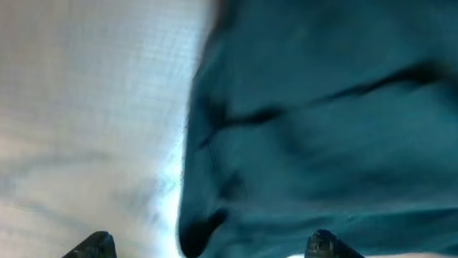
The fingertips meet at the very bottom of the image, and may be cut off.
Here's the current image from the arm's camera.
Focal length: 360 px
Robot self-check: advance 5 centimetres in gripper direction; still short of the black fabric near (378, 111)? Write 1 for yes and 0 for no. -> 1
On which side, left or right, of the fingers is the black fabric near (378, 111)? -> Easy: right.
